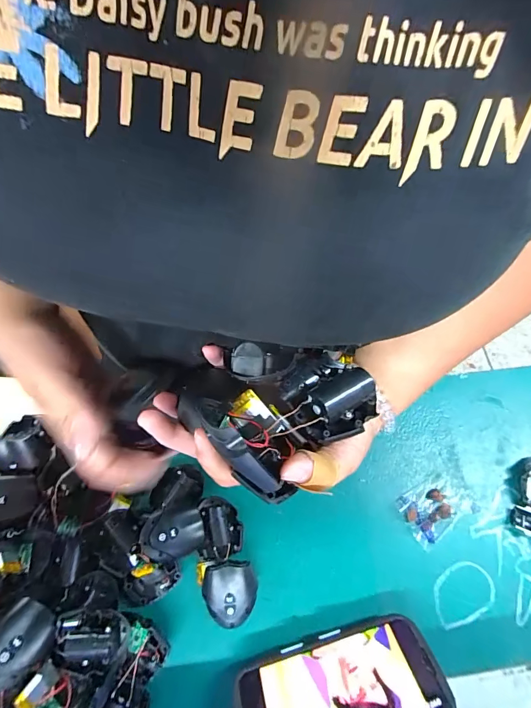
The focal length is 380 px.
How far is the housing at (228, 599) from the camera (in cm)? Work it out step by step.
Opposite edges: (228, 560), (228, 629)
Real size ~ 6.8 cm
Size in pixels = 629 - 560 = 69 px
Depth = focal length * real size / size in pixels = 380 * 6.8 / 69 = 37.4 cm
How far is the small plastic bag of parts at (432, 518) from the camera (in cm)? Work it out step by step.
Opposite edges: (408, 526), (459, 494)
Real size ~ 6.7 cm
Size in pixels = sqrt((459 - 408)**2 + (526 - 494)**2) = 60 px
Depth = focal length * real size / size in pixels = 380 * 6.7 / 60 = 42.4 cm
